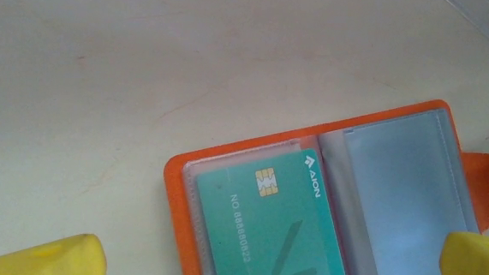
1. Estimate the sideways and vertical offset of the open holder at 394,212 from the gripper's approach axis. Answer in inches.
Move the gripper 2.3 in to the right and 1.3 in down.
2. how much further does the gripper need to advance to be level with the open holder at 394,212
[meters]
Something like 0.056 m.
